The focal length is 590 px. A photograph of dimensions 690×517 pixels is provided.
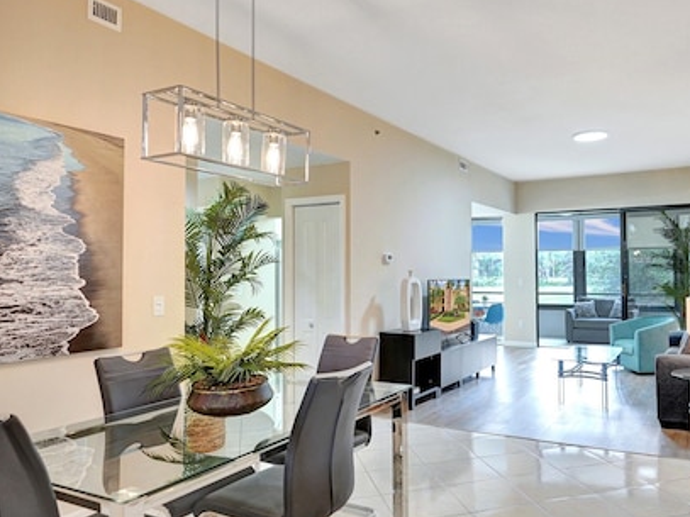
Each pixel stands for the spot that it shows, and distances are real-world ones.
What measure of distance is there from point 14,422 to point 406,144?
5382mm

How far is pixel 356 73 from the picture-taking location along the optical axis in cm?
466

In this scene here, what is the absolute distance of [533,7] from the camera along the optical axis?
3400 mm

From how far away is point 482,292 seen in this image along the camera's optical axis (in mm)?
12341

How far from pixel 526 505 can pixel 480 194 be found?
5.76 m

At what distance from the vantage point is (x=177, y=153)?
7.74 feet

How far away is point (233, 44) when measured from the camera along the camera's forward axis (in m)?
4.16

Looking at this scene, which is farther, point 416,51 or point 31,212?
point 416,51

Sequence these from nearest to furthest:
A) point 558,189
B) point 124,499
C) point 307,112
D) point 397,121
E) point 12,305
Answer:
point 124,499 → point 12,305 → point 307,112 → point 397,121 → point 558,189

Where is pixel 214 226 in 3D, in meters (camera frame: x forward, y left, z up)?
(4.78, 1.03, 0.26)

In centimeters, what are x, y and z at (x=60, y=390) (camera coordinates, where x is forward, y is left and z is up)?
(318, 146, -68)

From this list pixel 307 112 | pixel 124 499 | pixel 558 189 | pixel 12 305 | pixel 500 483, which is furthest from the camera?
pixel 558 189

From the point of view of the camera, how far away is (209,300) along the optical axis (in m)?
4.66

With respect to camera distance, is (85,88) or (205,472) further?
(85,88)

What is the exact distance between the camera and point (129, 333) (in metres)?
3.54

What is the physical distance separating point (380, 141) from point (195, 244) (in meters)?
2.31

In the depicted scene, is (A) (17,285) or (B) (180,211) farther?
(B) (180,211)

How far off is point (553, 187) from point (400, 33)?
658 centimetres

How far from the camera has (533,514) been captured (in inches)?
128

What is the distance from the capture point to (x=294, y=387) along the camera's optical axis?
319 centimetres

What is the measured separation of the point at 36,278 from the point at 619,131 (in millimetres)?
5802

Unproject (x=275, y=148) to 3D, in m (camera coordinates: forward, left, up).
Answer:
(2.86, 0.33, 0.53)

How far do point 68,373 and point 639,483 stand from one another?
11.3ft
